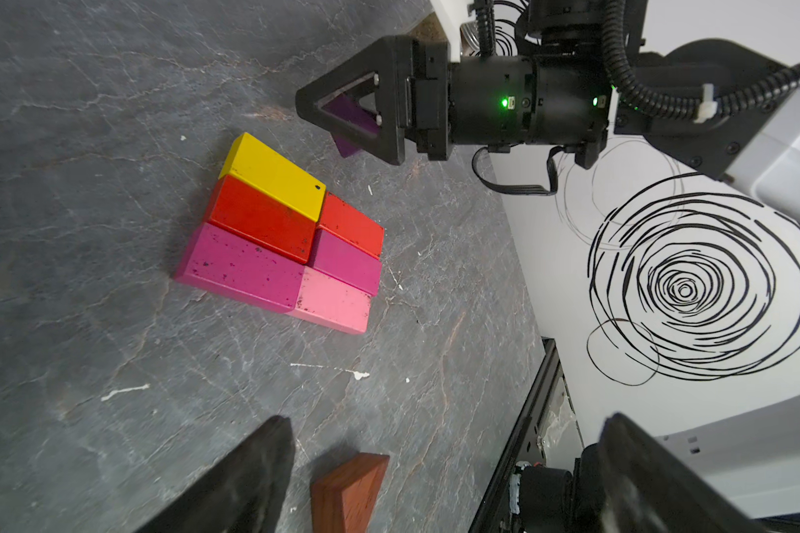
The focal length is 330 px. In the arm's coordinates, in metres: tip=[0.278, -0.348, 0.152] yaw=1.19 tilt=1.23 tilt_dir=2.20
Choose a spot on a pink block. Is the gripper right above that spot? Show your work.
Pink block: pixel (227, 266)
Where the gripper would land: (206, 422)
Error right in the image ≈ -0.017 m, ignoring height (the point only appears right of the landing spot because of the viewpoint)
Error up in the image ≈ 0.070 m
Image right, in the arm's axes = (cos(yaw), sin(yaw)) = (cos(1.19), sin(1.19)) = (0.372, 0.928)
Image up, in the arm's axes = (-sin(yaw), cos(yaw)) = (-0.928, 0.372)
Move = error right × image right + error up × image up = -0.017 × (0.372, 0.928) + 0.070 × (-0.928, 0.372) = (-0.071, 0.010) m
Target = tip + move = (0.278, -0.348) + (-0.071, 0.010) = (0.207, -0.338) m
Length of the move = √((-0.071)² + 0.010²) = 0.072 m
Lined up (within 0.02 m)? 0.072 ≥ 0.02, so no
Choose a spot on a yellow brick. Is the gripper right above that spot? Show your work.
Yellow brick: pixel (256, 163)
Where the gripper would land: (206, 422)
Error right in the image ≈ -0.017 m, ignoring height (the point only appears right of the landing spot because of the viewpoint)
Error up in the image ≈ 0.133 m
Image right, in the arm's axes = (cos(yaw), sin(yaw)) = (cos(1.19), sin(1.19)) = (0.372, 0.928)
Image up, in the arm's axes = (-sin(yaw), cos(yaw)) = (-0.928, 0.372)
Move = error right × image right + error up × image up = -0.017 × (0.372, 0.928) + 0.133 × (-0.928, 0.372) = (-0.130, 0.034) m
Target = tip + move = (0.278, -0.348) + (-0.130, 0.034) = (0.148, -0.314) m
Length of the move = √((-0.130)² + 0.034²) = 0.134 m
Lined up (within 0.02 m)? 0.134 ≥ 0.02, so no
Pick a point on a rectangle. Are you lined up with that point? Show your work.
Rectangle: pixel (246, 212)
Where the gripper would land: (206, 422)
Error right in the image ≈ -0.015 m, ignoring height (the point only appears right of the landing spot because of the viewpoint)
Error up in the image ≈ 0.102 m
Image right, in the arm's axes = (cos(yaw), sin(yaw)) = (cos(1.19), sin(1.19)) = (0.372, 0.928)
Image up, in the arm's axes = (-sin(yaw), cos(yaw)) = (-0.928, 0.372)
Move = error right × image right + error up × image up = -0.015 × (0.372, 0.928) + 0.102 × (-0.928, 0.372) = (-0.100, 0.024) m
Target = tip + move = (0.278, -0.348) + (-0.100, 0.024) = (0.178, -0.324) m
Length of the move = √((-0.100)² + 0.024²) = 0.103 m
Lined up (within 0.02 m)? 0.103 ≥ 0.02, so no
